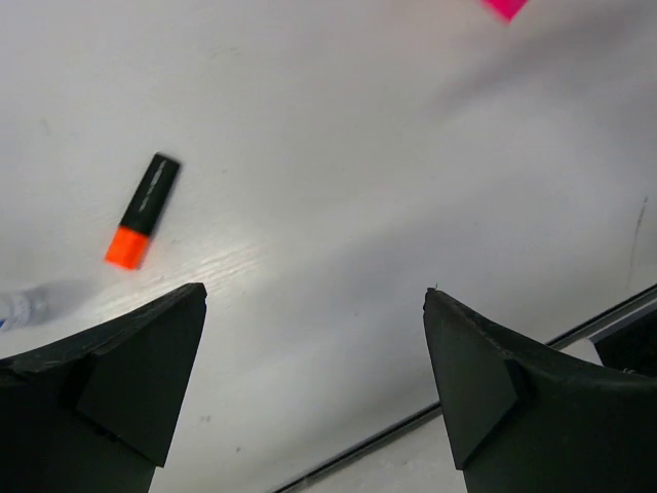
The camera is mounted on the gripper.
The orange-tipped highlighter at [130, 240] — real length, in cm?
10.1 cm

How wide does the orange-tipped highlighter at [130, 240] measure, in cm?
2.6 cm

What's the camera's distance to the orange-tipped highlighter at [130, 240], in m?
0.342 m

